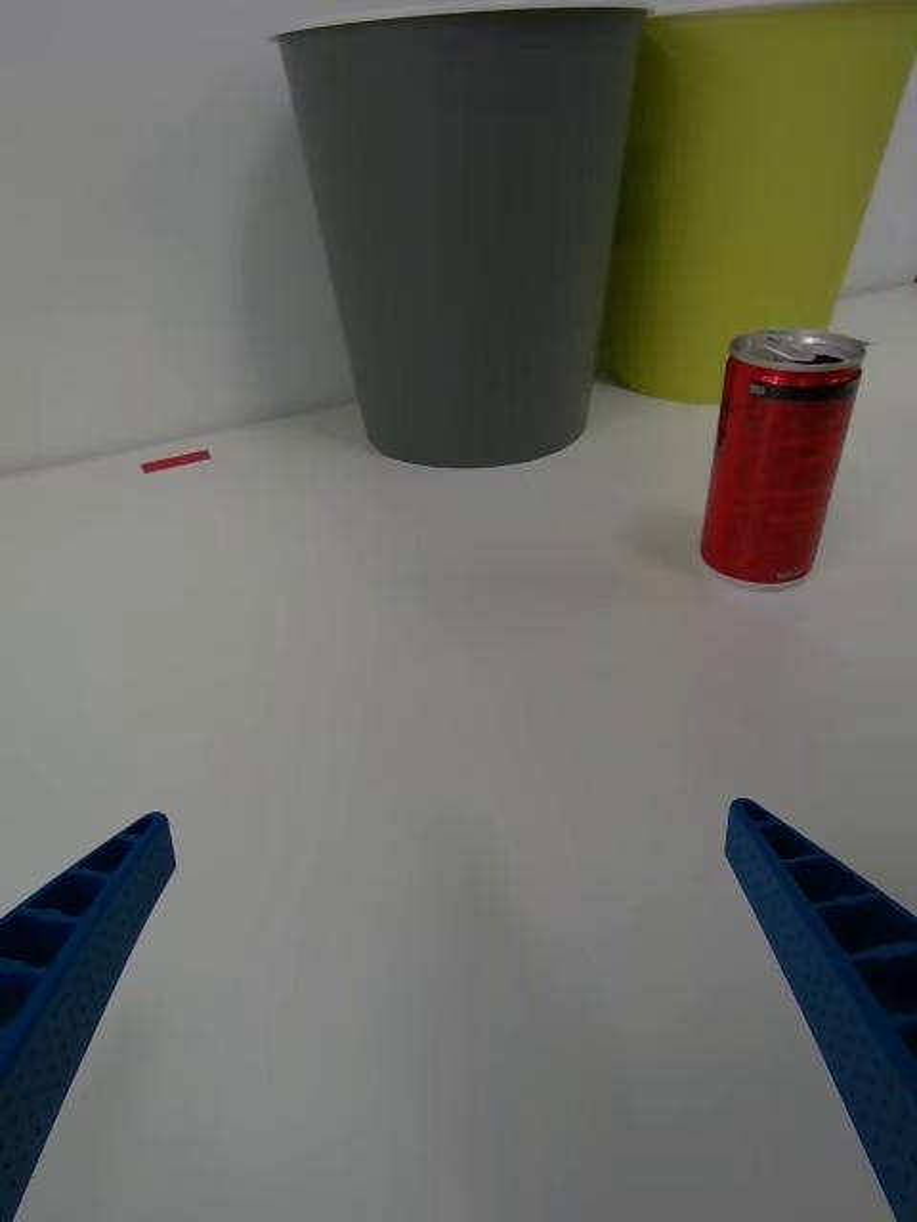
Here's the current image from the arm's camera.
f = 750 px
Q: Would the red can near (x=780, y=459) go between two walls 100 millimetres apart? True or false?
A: true
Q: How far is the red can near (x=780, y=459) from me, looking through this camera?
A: Its depth is about 30.5 centimetres.
